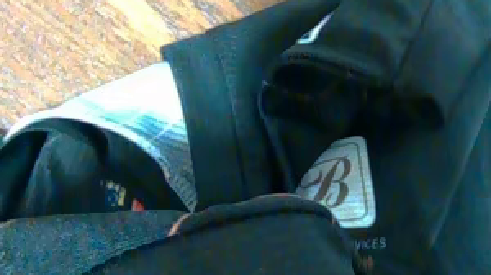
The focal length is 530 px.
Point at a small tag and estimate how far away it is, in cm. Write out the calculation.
Position in the image: (337, 179)
Opposite edges: (296, 191), (371, 180)
Span in the image = √((371 - 296)² + (191 - 180)²) = 76 px
True span ≈ 2.5 cm
Distance = focal length · true span / span in the image = 530 · 2.5 / 76 = 17.4 cm
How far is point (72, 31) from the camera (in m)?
0.172
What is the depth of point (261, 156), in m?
0.172
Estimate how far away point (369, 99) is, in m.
0.175
